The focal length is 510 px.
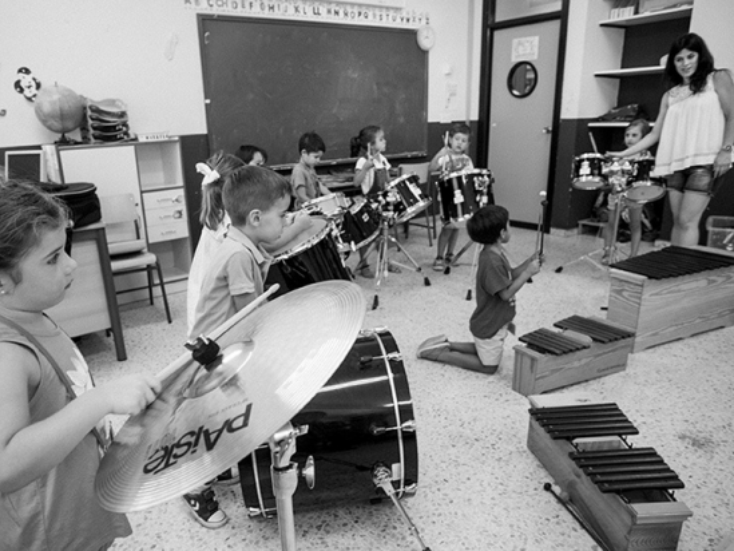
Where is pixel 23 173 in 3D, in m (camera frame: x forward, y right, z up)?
(3.08, -2.17, 0.65)

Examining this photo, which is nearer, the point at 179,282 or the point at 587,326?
the point at 587,326

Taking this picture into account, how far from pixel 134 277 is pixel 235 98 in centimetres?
168

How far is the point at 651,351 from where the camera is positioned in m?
2.79

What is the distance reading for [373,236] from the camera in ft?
11.6

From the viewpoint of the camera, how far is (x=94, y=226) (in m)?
2.57

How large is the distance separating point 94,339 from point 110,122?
4.77 ft

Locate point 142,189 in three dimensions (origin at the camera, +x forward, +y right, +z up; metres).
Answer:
(3.60, -1.62, 0.62)

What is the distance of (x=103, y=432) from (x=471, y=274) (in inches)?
133

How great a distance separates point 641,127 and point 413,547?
415cm

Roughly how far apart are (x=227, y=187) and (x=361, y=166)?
2.71 m

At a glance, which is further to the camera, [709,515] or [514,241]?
[514,241]

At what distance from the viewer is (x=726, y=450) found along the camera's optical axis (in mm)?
1973

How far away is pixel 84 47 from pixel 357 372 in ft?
10.8

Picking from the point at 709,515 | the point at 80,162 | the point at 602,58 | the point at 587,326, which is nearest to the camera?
the point at 709,515

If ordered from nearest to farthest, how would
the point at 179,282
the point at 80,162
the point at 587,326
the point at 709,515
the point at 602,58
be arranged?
the point at 709,515
the point at 587,326
the point at 80,162
the point at 179,282
the point at 602,58

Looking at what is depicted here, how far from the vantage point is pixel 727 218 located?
424 centimetres

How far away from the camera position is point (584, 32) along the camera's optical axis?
4.83 meters

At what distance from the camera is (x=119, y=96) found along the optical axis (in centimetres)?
362

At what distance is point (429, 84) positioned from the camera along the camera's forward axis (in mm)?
5494

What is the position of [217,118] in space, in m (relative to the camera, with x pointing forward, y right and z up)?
(4.11, -1.23, 1.28)

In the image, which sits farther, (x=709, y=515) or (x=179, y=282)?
(x=179, y=282)

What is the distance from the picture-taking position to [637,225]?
167 inches
